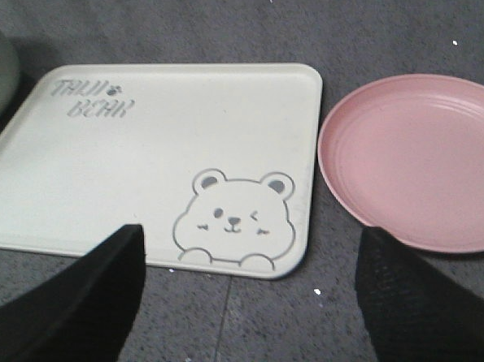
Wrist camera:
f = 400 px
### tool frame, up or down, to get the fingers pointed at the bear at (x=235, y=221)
Down

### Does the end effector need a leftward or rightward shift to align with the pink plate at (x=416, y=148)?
Right

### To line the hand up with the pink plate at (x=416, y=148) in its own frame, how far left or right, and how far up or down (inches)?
6.3in to the right / 2.6in down

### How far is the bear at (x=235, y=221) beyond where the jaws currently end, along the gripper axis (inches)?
8.9in

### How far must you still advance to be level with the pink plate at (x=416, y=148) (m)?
0.269m

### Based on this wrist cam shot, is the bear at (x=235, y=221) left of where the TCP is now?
Yes

